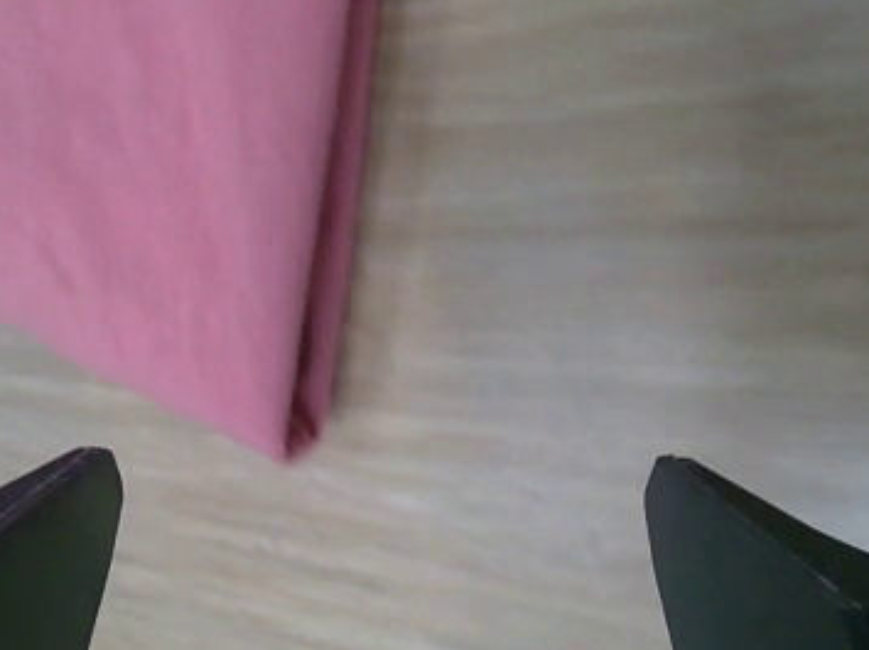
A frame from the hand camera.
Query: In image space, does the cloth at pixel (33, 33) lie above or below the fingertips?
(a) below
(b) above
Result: b
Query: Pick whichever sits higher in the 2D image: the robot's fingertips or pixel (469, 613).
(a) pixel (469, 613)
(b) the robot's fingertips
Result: b
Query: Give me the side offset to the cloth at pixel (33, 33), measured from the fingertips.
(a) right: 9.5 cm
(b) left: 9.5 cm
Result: b
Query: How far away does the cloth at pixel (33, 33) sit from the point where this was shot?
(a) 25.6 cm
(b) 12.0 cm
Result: a
